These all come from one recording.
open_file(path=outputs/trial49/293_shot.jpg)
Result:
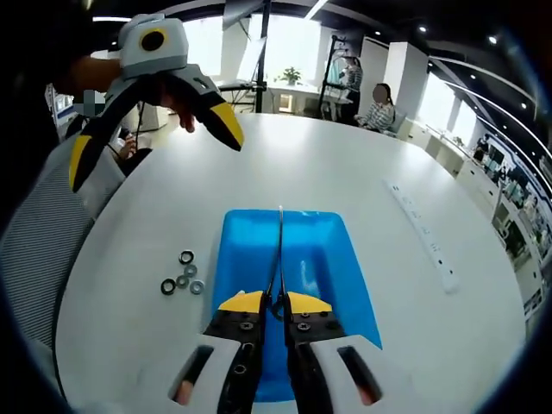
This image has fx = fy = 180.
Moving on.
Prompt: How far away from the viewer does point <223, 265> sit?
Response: About 14.6 cm.

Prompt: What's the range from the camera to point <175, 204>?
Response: About 24.9 cm.

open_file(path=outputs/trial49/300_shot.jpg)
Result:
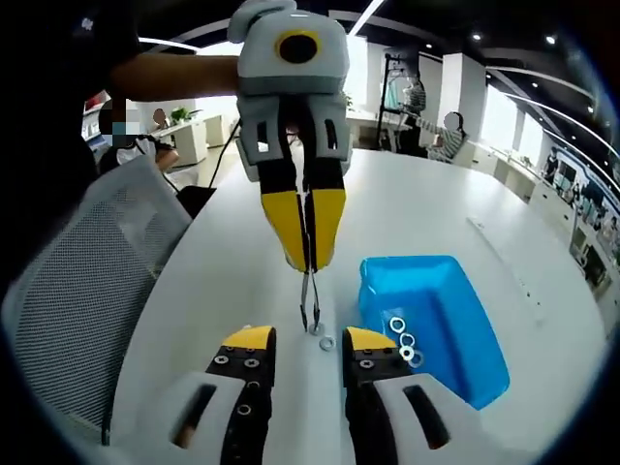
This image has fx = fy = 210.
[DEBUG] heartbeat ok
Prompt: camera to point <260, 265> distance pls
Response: About 25.4 cm.

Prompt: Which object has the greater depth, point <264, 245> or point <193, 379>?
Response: Point <264, 245>.

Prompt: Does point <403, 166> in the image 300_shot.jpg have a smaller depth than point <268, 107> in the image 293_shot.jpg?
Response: Yes.

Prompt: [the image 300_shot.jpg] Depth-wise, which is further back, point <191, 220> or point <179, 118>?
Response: Point <179, 118>.

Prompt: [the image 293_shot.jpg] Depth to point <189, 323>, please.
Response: About 13.5 cm.

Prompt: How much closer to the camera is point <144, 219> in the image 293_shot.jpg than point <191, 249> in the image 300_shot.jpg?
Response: 5.2 cm.

